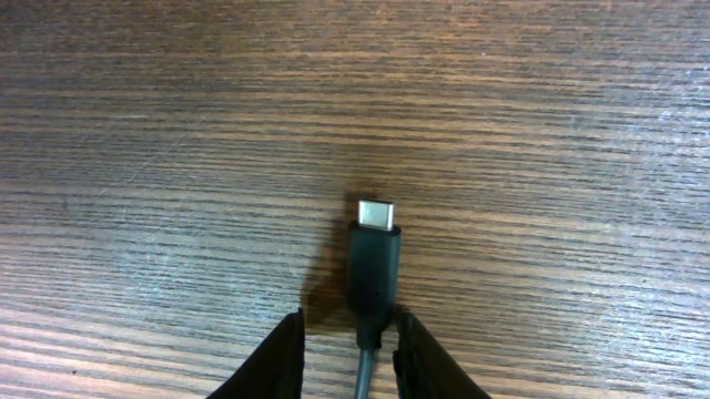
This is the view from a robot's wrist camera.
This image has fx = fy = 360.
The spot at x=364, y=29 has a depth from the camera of 0.075m.
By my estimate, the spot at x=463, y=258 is 0.089m from the camera.
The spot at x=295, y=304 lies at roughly 0.099m from the camera.
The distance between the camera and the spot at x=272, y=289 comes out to 0.098m.
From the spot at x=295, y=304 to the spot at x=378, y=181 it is 0.042m.
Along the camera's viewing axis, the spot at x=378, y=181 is 0.085m out.
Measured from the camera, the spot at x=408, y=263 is 0.091m away.
